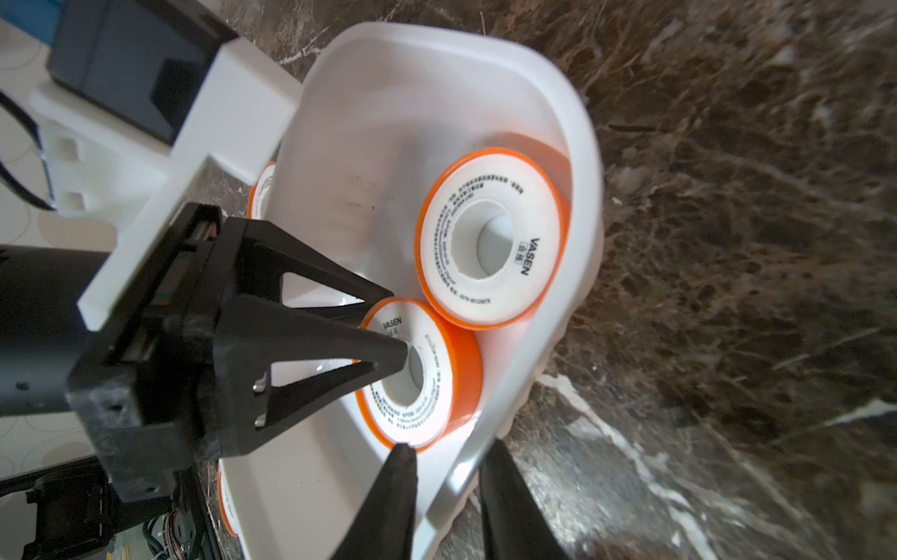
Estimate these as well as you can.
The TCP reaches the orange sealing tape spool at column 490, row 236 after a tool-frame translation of 2 cm to the right, 4 cm up and 8 cm forward.
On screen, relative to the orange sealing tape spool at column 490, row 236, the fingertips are lower.
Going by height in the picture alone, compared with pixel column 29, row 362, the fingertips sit lower.
